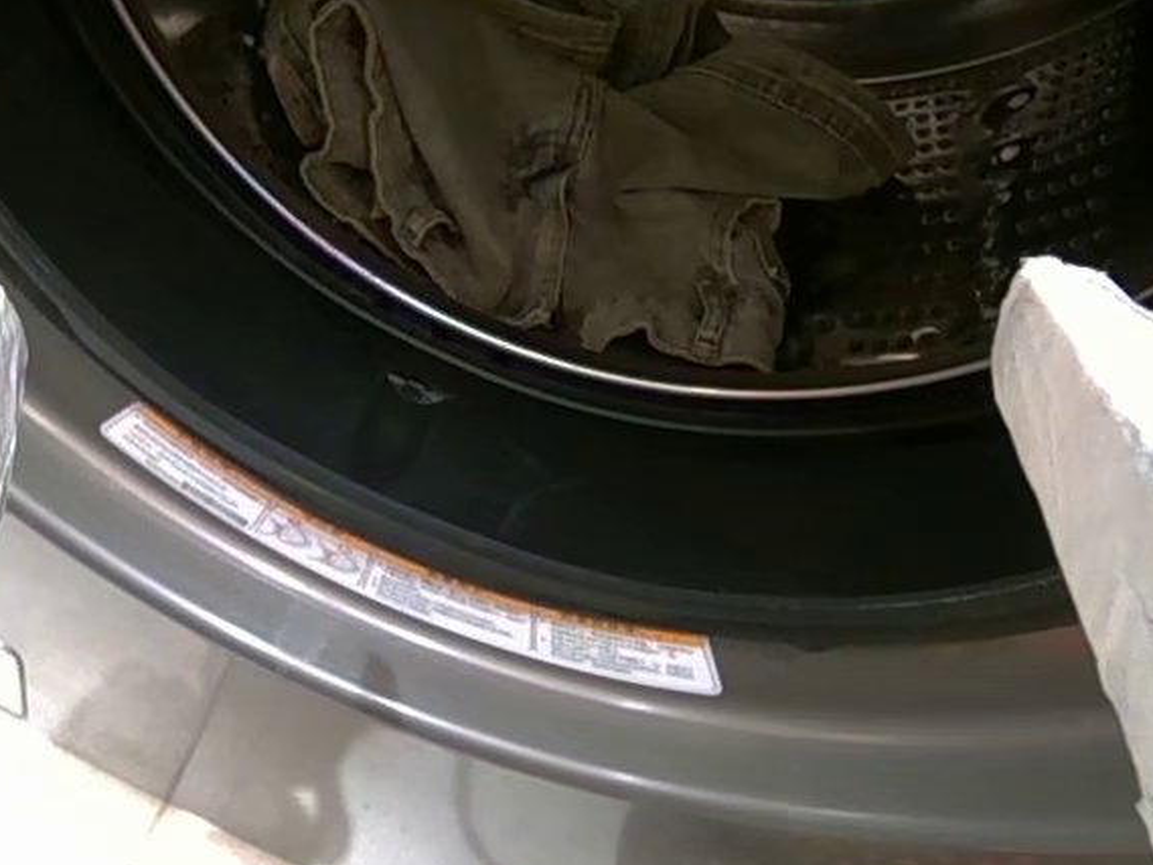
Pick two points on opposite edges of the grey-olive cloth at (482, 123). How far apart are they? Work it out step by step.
Real span ≈ 24.7 cm
Opposite edges: (264, 57), (780, 214)
Span in pixels = √((780 − 264)² + (214 − 57)²) = 539 px
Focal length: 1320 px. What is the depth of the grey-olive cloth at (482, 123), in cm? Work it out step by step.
Distance = focal length × real span / span in pixels = 1320 × 24.7 / 539 = 60.5 cm
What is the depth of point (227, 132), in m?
0.466
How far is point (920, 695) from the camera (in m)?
0.423
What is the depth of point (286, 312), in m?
0.458
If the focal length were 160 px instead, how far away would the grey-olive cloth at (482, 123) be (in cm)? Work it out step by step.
Distance = focal length × real span / span in pixels = 160 × 24.7 / 539 = 7.3 cm
